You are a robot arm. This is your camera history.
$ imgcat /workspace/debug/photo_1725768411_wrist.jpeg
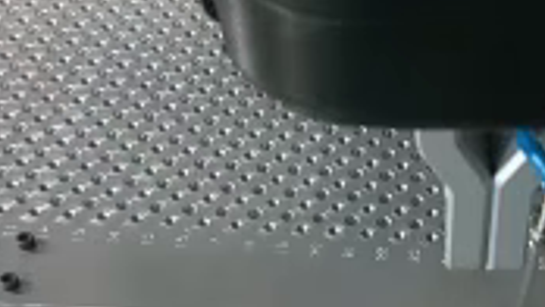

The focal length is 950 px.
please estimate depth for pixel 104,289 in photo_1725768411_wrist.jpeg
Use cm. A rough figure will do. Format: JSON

{"result_cm": 56}

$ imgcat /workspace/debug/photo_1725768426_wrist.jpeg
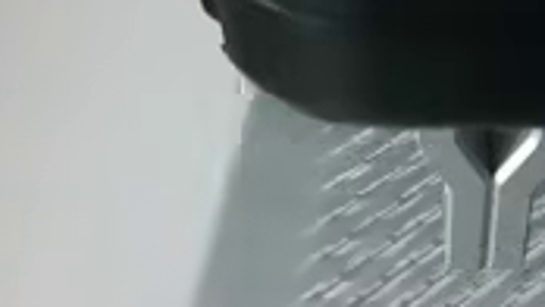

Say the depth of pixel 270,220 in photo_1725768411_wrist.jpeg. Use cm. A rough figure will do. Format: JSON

{"result_cm": 59}

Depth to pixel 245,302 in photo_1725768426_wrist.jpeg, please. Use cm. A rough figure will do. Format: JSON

{"result_cm": 43}

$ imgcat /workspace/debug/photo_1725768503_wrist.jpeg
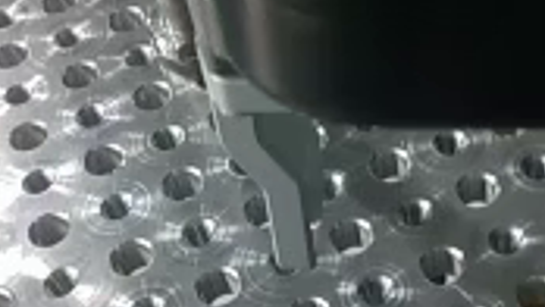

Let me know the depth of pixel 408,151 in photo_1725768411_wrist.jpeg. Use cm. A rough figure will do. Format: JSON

{"result_cm": 63}

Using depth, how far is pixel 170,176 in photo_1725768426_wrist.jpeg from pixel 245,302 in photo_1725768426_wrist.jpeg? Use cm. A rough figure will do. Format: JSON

{"result_cm": 9}

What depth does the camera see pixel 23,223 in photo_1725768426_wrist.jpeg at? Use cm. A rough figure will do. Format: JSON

{"result_cm": 50}

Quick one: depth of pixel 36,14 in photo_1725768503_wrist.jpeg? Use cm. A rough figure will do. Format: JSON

{"result_cm": 25}

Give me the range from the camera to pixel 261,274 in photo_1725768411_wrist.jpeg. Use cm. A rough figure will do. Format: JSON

{"result_cm": 56}

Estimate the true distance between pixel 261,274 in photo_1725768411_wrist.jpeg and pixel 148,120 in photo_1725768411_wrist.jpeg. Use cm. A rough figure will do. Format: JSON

{"result_cm": 15}

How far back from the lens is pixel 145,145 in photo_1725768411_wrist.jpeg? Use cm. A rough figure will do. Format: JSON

{"result_cm": 64}

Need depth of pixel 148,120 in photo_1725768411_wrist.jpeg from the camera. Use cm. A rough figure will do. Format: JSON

{"result_cm": 66}

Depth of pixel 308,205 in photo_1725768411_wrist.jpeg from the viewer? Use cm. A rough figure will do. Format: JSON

{"result_cm": 60}

